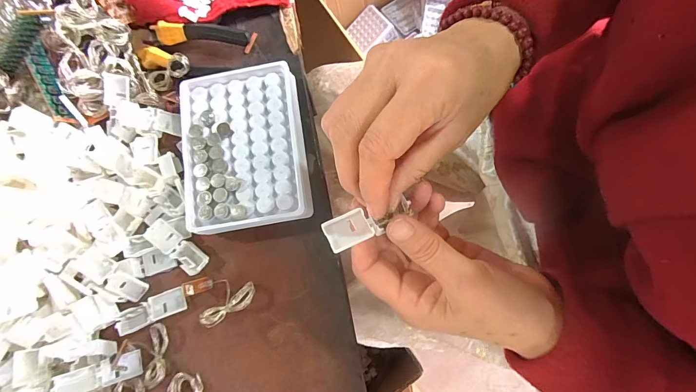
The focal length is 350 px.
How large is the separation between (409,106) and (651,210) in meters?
0.142

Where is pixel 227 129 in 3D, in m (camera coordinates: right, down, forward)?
(-0.097, -0.054, 0.285)

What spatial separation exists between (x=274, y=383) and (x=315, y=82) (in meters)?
0.343

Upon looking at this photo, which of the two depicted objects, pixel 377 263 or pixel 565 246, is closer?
pixel 377 263

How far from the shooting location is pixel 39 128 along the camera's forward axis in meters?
0.294

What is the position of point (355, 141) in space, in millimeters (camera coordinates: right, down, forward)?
(4, -28, 181)

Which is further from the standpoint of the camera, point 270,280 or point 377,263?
point 270,280

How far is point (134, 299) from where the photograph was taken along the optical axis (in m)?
0.295

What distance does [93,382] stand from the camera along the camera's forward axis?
10.56 inches

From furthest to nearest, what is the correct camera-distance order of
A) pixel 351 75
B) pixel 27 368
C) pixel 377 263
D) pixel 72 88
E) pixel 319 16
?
pixel 319 16, pixel 351 75, pixel 72 88, pixel 27 368, pixel 377 263

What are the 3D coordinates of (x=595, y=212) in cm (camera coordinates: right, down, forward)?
(22.4, 1.5, 32.0)

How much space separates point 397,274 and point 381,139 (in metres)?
0.093

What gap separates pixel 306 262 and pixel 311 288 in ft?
0.068

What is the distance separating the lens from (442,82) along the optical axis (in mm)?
164

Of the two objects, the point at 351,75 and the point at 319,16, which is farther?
the point at 319,16

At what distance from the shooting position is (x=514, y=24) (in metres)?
0.200

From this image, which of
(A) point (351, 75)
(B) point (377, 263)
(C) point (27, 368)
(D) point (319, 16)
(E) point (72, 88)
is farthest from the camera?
(D) point (319, 16)

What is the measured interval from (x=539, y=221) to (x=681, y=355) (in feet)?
0.518

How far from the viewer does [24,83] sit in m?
0.304

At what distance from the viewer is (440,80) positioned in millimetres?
164

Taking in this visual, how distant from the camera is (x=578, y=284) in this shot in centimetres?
31.0

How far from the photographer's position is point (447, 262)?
0.201 metres

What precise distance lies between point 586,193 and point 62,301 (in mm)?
451
